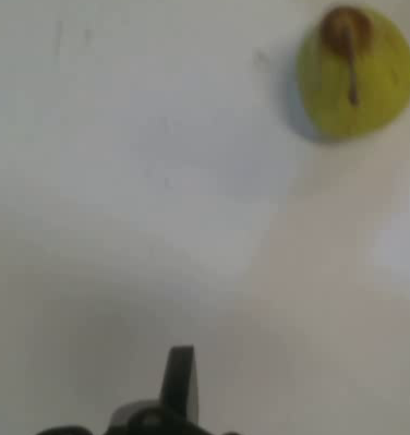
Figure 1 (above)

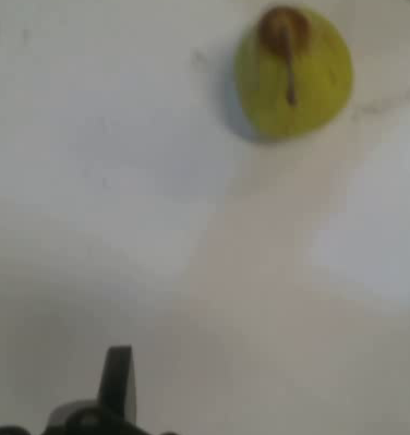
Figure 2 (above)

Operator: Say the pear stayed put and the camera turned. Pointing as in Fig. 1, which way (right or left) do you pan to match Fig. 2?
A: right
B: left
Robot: A
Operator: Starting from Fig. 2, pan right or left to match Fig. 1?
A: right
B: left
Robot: B
